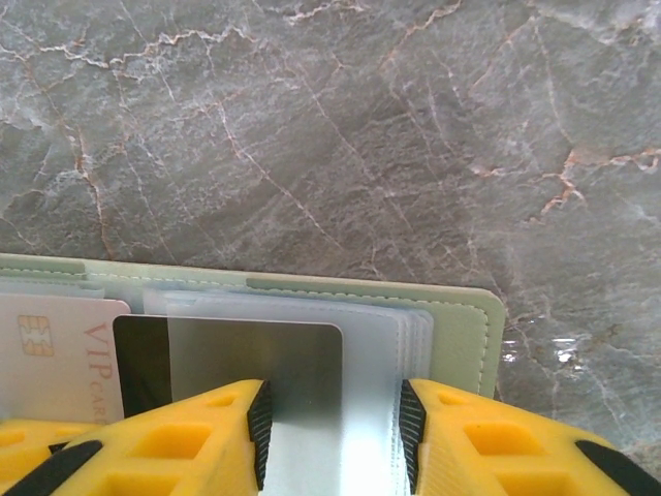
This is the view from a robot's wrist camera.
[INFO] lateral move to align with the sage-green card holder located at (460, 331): 28 mm to the right
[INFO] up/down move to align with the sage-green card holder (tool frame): 14 mm up
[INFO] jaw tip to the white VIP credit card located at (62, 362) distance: 73 mm
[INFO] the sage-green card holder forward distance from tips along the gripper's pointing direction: 6 mm
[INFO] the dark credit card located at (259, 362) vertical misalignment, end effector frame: 5 mm up
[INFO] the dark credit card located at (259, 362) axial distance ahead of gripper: 6 mm
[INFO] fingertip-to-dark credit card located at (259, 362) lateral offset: 18 mm to the left
